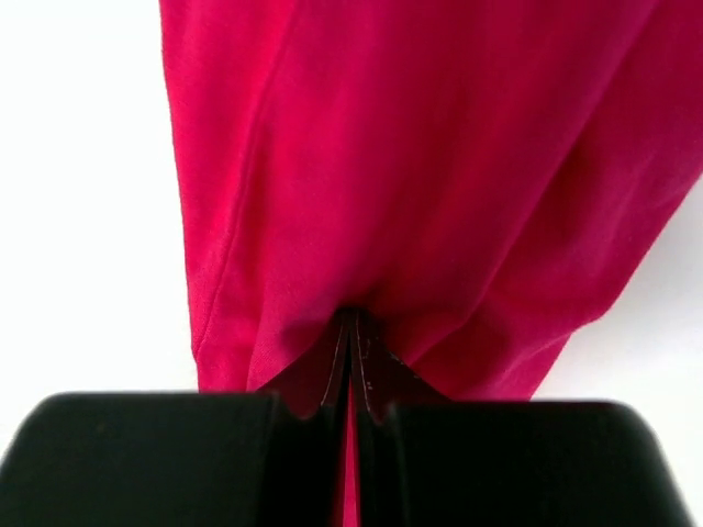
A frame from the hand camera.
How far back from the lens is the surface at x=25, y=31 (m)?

0.118

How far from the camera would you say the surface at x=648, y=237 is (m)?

0.129

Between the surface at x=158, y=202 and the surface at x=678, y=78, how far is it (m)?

0.153

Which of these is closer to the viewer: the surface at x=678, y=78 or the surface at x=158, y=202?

surface at x=678, y=78

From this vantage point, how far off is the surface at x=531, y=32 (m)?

0.104

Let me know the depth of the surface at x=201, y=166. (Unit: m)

0.127

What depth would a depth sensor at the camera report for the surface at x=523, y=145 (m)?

0.114

